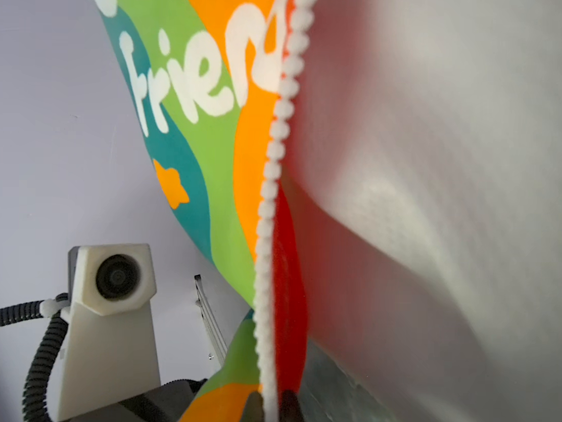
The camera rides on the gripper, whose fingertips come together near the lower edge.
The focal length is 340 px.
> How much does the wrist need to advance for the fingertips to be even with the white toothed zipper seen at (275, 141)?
0.6 in
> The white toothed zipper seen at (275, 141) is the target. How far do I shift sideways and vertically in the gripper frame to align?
right 0.1 in, then up 2.6 in
